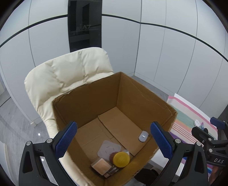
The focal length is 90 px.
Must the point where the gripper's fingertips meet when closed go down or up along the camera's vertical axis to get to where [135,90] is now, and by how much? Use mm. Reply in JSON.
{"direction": "up", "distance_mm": 58}

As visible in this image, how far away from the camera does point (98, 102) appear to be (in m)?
0.38

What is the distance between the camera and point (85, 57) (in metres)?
0.45

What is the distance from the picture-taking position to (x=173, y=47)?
853mm

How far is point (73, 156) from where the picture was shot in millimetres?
142

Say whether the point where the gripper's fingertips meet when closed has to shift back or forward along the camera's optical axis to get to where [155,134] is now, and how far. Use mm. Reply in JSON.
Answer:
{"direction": "back", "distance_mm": 43}

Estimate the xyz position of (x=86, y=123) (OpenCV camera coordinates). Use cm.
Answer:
(-13.2, 12.8, 39.8)

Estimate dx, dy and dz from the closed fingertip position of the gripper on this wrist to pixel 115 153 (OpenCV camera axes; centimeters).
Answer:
(0.7, 15.8, 12.7)

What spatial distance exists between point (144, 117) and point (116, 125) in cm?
13.8

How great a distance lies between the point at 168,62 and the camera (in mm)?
1024

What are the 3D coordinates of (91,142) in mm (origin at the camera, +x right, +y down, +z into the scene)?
(-95, 199, 339)

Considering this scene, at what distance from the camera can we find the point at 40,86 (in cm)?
28.8

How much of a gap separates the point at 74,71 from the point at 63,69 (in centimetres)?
6.9

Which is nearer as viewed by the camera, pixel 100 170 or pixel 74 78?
pixel 100 170

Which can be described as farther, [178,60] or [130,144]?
[178,60]

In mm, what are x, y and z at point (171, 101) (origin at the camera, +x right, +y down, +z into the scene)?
(394, 34, 495)

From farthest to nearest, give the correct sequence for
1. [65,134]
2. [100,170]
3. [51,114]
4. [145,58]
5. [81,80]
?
[145,58], [81,80], [51,114], [100,170], [65,134]

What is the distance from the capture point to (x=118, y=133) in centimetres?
37.8

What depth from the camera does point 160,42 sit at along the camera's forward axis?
0.97 m

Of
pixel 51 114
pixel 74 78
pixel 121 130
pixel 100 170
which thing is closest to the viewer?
pixel 100 170

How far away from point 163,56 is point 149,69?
0.37 m

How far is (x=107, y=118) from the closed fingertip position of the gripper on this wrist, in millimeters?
312

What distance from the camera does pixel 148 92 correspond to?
0.29 meters

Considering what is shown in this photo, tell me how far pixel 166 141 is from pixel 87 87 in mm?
275

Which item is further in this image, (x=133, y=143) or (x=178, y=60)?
(x=178, y=60)

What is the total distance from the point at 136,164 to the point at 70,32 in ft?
3.20

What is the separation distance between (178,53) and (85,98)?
1274 mm
